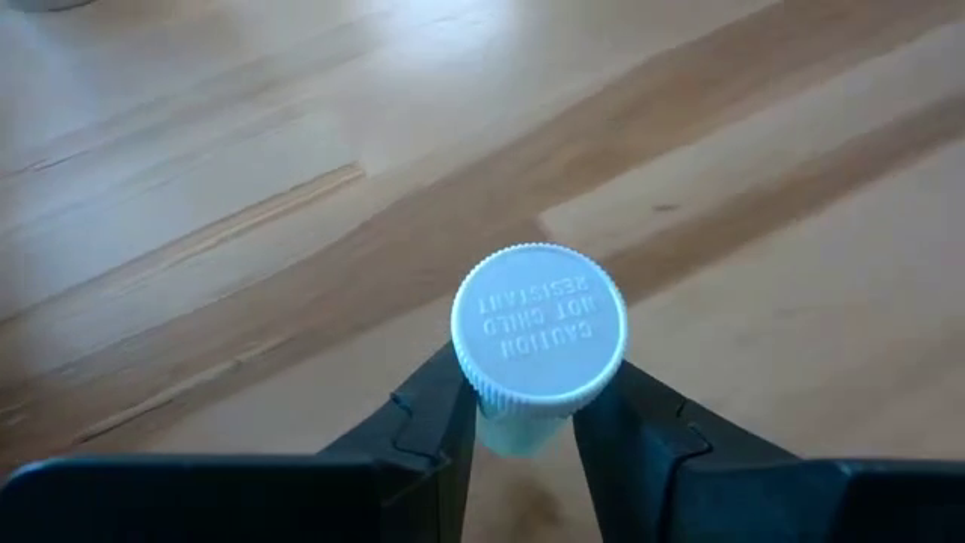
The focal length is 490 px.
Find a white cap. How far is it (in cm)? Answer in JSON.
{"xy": [537, 308], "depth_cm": 7.7}
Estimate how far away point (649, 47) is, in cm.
20.3
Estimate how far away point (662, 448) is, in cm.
6.3
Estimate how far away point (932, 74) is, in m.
0.184
